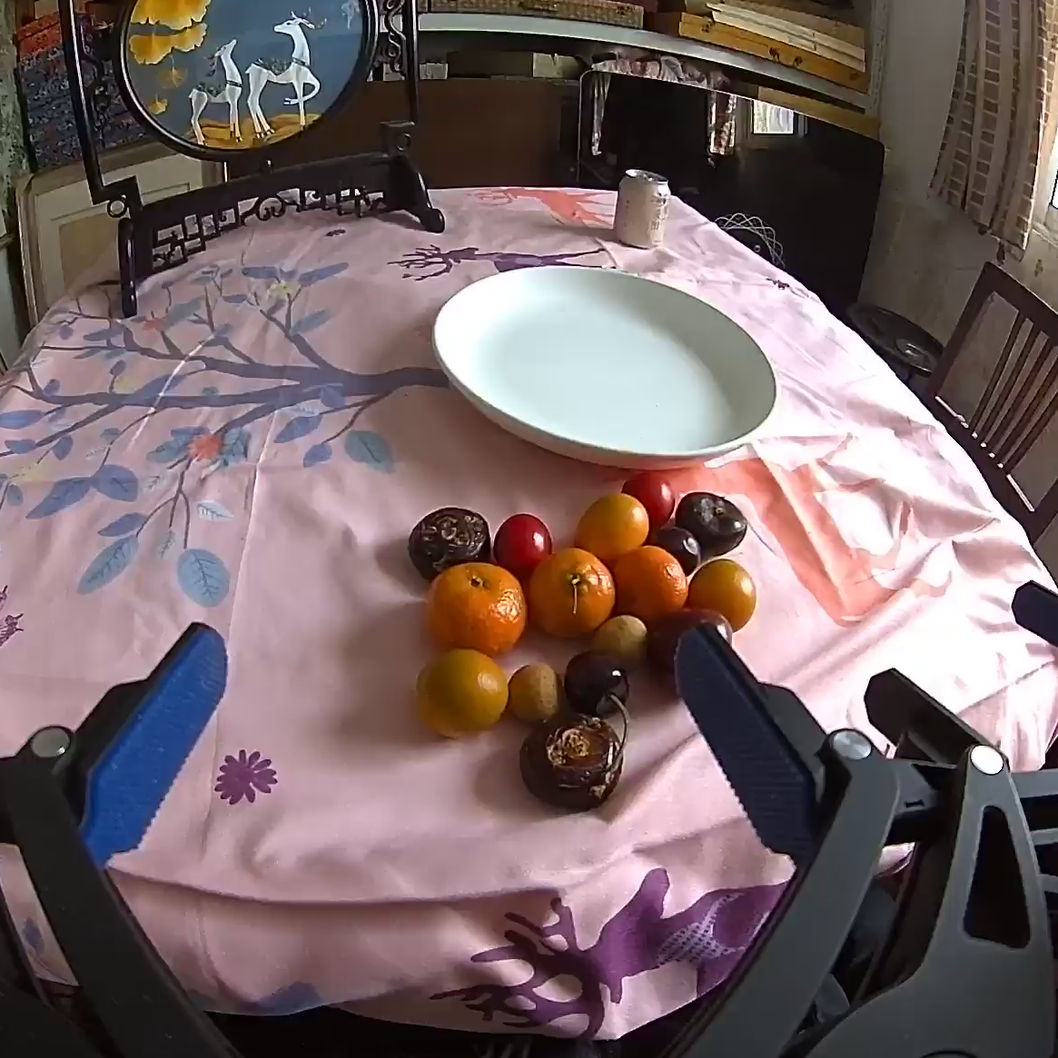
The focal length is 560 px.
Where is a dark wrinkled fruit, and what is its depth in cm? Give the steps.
Pixel: (450, 536)
Edges: (409, 553), (489, 527)
Apparent span = √((489 - 409)² + (553 - 527)²) = 84 px
Real span ≈ 4.2 cm
Distance from the camera = focal length × real span / apparent span = 560 × 4.2 / 84 = 28.0 cm
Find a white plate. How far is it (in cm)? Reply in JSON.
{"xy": [597, 364], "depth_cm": 40.6}
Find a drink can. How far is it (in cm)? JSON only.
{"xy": [642, 204], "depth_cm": 58.1}
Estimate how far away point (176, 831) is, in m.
0.168
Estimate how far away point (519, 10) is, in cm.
98.2
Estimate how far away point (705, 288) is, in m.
0.523
